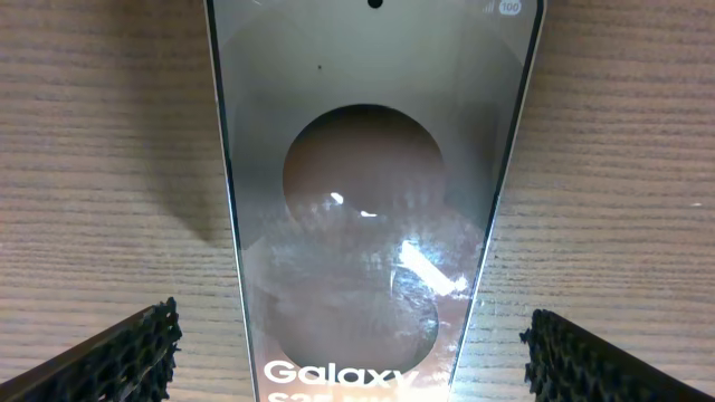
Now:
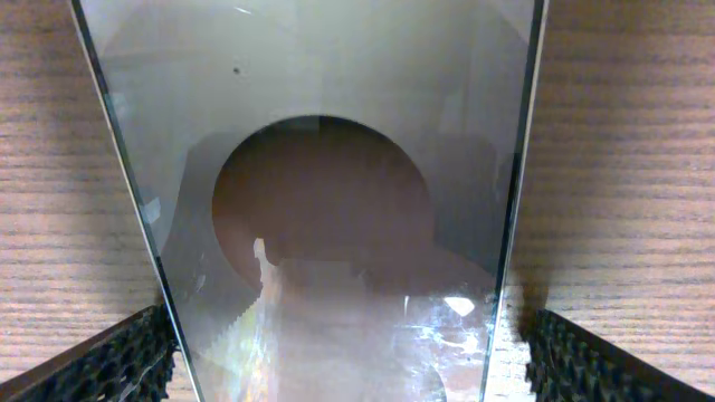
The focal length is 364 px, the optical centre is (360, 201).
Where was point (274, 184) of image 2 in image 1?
[328, 157]
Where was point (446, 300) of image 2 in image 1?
[447, 248]
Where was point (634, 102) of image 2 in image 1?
[592, 106]
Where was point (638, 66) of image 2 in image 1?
[596, 80]
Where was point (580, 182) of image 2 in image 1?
[552, 163]
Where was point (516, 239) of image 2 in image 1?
[504, 204]
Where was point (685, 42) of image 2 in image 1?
[628, 66]
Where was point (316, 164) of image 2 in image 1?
[361, 143]
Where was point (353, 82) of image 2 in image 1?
[393, 83]
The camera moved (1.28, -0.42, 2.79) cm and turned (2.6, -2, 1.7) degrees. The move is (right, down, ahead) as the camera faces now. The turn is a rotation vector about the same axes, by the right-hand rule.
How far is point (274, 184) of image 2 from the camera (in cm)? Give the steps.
Match in image 1: (328, 157)
Lens distortion: small
Without the rotation = (328, 157) rotated by (-2.6, 2, -1.7) degrees = (340, 175)
Disparity in x = 340 - 274 = 66 px
Pixels from centre = 340 - 360 = -20 px
Depth = (focal length * move right - pixels from centre * move ahead) / disparity = (364 * 1.28 - (-20) * 2.79) / 66 = (465.92 - (-55.8)) / 66 = 521.72 / 66 = 7.9 cm
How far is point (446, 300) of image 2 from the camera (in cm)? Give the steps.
Match in image 1: (447, 248)
Lens distortion: small
Without the rotation = (447, 248) rotated by (-2.6, 2, -1.7) degrees = (463, 263)
Disparity in y = 263 - 300 = -37 px
Pixels from centre = 263 - 201 = 62 px
Depth = (focal length * move down - pixels from centre * move ahead) / disparity = (364 * (-0.42) - 62 * 2.79) / (-37) = (-152.88 - 172.98) / (-37) = -325.86 / (-37) = 8.8 cm
